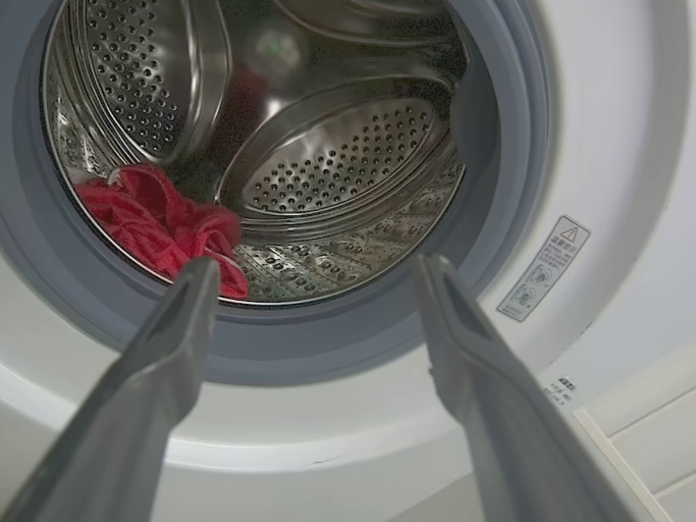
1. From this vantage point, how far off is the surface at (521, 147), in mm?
I'd estimate 296 millimetres.
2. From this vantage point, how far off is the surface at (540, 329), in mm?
I'd estimate 378 millimetres.
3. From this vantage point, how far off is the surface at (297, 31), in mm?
I'd estimate 601 millimetres.
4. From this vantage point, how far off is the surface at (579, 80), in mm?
I'd estimate 279 millimetres.
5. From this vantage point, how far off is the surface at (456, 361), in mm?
I'd estimate 82 millimetres.
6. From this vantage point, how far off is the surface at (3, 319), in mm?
I'd estimate 339 millimetres.
